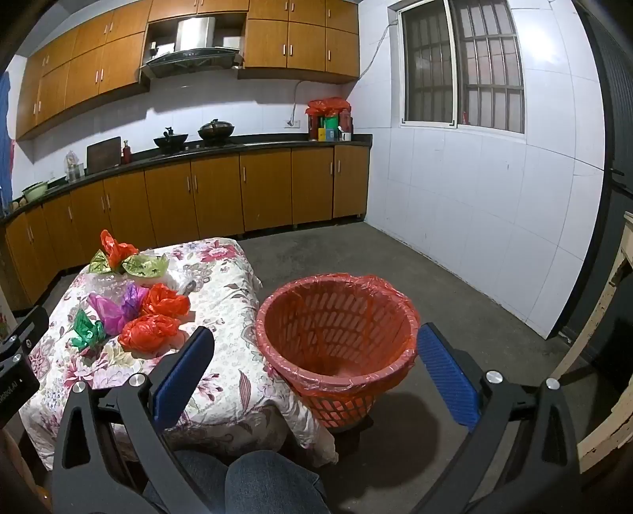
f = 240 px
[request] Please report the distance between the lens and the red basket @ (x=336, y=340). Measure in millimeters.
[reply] roughly 573 mm
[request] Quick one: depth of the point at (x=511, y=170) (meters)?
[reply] roughly 0.946 m
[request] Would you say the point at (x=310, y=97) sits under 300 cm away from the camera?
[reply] yes
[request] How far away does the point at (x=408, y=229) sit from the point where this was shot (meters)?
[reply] roughly 1.851 m
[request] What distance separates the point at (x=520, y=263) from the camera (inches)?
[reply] roughly 39.4 in
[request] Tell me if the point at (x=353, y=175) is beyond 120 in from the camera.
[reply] no
